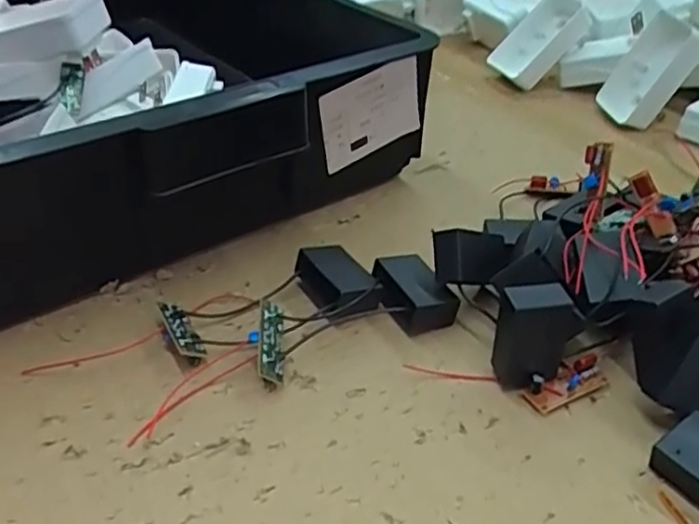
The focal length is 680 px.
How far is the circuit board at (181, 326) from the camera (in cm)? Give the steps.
Edge pixels: (163, 302), (197, 358)
Actual span ≈ 3.4 cm
Apparent span = √((197 − 163)² + (358 − 302)²) = 66 px
Depth = focal length × actual span ÷ apparent span = 680 × 3.4 ÷ 66 = 35.0 cm
